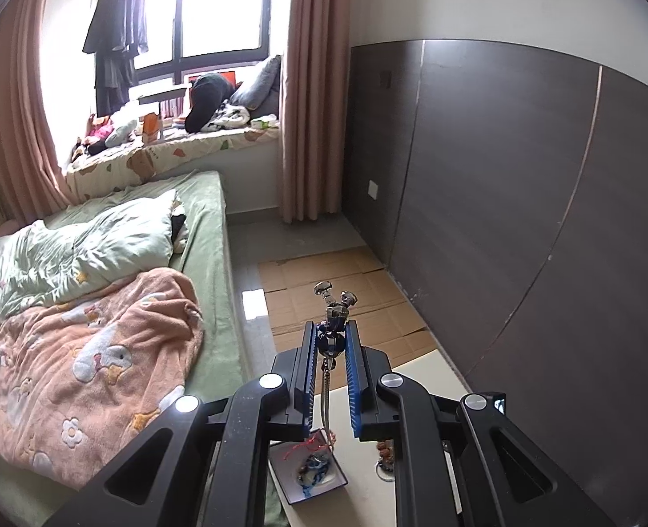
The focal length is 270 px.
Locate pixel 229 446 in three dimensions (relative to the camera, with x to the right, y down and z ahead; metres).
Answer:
(-0.023, 0.043, 0.052)

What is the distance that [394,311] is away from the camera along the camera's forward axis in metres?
1.312

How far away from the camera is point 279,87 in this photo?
1578 millimetres

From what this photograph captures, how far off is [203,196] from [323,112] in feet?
2.792

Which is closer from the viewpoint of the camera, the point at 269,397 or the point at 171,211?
the point at 269,397

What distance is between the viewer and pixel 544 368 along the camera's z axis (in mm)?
604

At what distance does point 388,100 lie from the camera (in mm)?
1158

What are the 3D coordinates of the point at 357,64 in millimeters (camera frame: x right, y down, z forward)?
(196, -1199, 1325)

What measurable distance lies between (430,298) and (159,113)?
1916mm

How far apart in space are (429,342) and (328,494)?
92.9 cm

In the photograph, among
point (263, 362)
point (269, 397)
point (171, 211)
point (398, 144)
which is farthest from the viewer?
point (398, 144)

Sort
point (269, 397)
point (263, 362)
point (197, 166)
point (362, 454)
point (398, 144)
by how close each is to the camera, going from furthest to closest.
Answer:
point (197, 166), point (398, 144), point (263, 362), point (362, 454), point (269, 397)

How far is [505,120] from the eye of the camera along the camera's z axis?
61.4 cm

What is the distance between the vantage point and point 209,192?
126.0cm

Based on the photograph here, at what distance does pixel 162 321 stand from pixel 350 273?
1.103m

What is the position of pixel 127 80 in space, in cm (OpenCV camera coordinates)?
(-151.9, -139.0, 132.4)

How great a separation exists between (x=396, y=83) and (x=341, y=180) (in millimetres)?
844

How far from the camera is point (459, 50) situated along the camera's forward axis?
2.165 feet

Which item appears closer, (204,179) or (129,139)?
(204,179)

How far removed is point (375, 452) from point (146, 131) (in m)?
1.965

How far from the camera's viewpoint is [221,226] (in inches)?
41.31

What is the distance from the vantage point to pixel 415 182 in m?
1.142
